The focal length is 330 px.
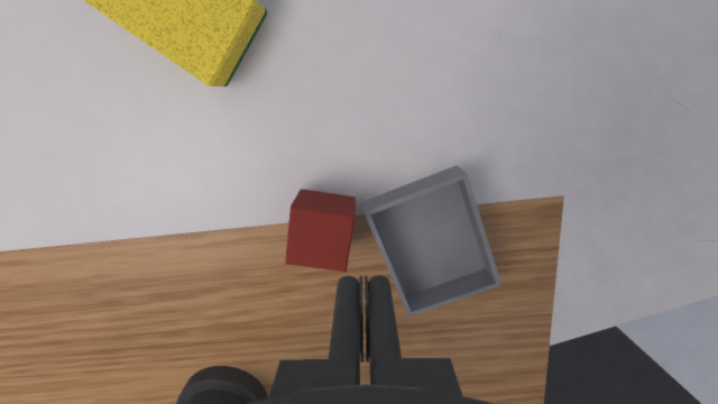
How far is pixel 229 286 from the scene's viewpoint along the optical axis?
31.1cm

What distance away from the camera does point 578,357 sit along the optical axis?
0.624m

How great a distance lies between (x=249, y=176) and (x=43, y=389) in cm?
33.7

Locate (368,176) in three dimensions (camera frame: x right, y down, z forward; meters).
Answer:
(0.008, -0.021, 0.278)

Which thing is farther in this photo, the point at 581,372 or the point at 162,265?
the point at 581,372

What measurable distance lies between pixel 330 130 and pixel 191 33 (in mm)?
114

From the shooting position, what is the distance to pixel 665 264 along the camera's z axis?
0.306 metres

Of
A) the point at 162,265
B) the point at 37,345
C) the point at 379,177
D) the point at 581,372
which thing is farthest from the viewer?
the point at 581,372

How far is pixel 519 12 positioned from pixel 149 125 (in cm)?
29.6

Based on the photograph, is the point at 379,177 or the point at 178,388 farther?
the point at 178,388

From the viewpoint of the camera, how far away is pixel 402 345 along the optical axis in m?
0.333

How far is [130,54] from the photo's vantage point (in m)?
0.248

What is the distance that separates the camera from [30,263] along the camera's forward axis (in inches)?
11.89

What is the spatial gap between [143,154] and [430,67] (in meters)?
0.242

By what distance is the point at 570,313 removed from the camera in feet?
1.061

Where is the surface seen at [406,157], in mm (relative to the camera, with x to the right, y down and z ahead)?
(40, -37, 273)

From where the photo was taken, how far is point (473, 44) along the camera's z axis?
24.6 cm
